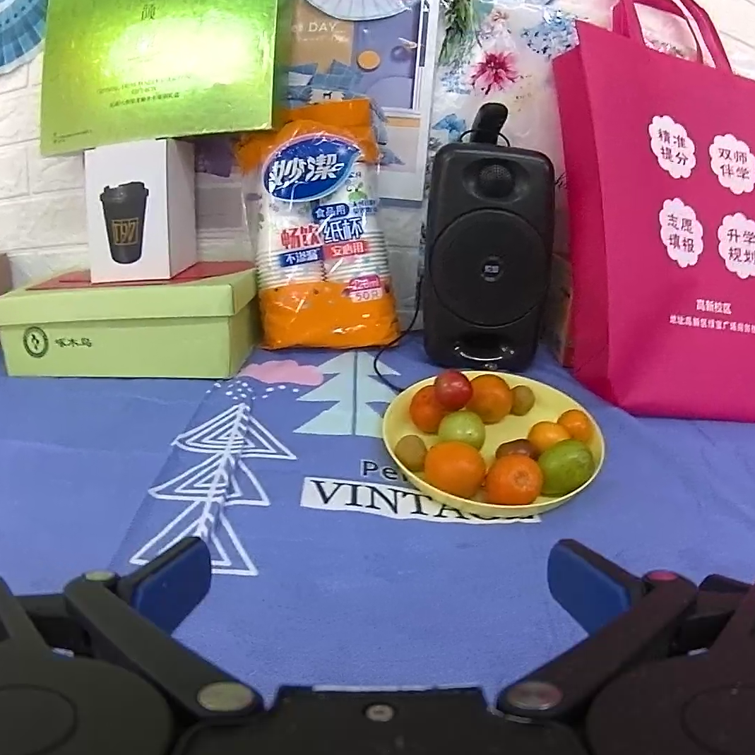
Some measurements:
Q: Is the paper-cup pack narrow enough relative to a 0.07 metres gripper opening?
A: no
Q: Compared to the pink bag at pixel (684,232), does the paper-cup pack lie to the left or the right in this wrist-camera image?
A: left
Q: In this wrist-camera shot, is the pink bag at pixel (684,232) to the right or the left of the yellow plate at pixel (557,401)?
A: right
